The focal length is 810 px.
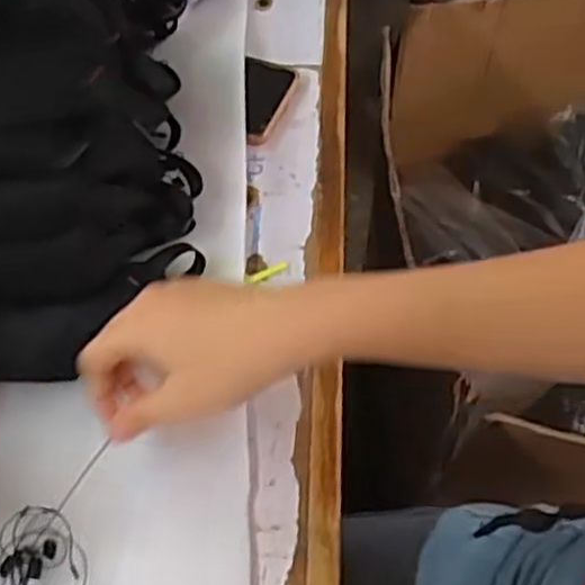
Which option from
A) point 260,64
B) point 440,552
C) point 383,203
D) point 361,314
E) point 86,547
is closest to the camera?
point 361,314

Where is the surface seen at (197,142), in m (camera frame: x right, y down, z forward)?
(-0.069, -0.109, 0.583)

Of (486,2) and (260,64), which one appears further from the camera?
(486,2)

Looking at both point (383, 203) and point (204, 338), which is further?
point (383, 203)

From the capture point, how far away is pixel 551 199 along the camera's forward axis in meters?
1.09

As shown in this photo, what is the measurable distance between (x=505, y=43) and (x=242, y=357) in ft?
2.55

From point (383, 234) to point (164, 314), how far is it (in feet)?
1.92

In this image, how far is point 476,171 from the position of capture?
1.11m

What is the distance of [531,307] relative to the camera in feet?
1.30

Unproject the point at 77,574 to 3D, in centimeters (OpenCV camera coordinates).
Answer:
(-11.3, 14.7, 42.6)

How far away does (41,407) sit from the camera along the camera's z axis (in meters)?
0.47

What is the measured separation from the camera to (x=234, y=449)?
0.47 meters

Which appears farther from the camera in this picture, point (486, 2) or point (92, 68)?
point (486, 2)

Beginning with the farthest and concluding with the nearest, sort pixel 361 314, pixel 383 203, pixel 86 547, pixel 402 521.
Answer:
pixel 383 203 → pixel 402 521 → pixel 86 547 → pixel 361 314

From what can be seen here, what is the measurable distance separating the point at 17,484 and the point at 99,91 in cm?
23.0

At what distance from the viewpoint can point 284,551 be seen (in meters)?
0.44

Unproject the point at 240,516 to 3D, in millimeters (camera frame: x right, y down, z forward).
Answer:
(-29, 123, 454)

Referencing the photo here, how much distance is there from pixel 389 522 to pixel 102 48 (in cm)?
35.3

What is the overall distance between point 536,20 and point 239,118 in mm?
577

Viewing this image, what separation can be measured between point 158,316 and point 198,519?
0.398ft

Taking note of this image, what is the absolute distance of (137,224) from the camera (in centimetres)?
52.6

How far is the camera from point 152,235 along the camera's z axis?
0.53 m

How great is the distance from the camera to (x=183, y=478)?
1.517 ft
